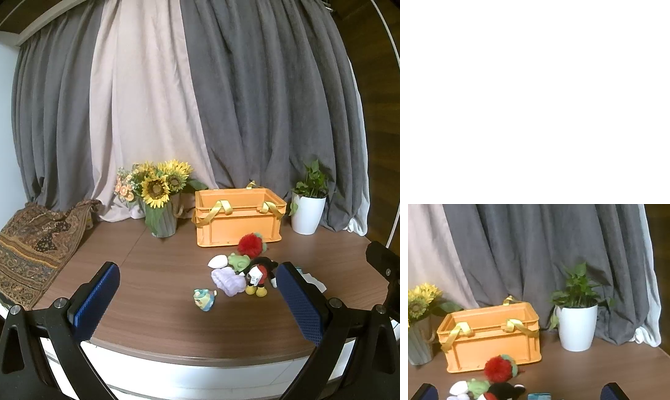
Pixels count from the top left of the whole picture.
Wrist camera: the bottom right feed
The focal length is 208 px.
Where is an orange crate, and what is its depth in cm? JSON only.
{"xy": [491, 339], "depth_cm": 57.6}
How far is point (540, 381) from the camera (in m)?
0.537
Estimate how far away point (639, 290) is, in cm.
57.9
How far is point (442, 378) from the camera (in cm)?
58.4
